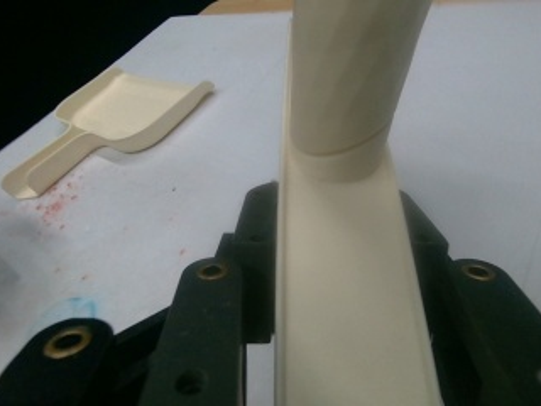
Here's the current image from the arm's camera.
| farther one between the dustpan and the handle located at <39, 173> | The dustpan |
| the handle located at <39, 173> actual length | 3 inches |
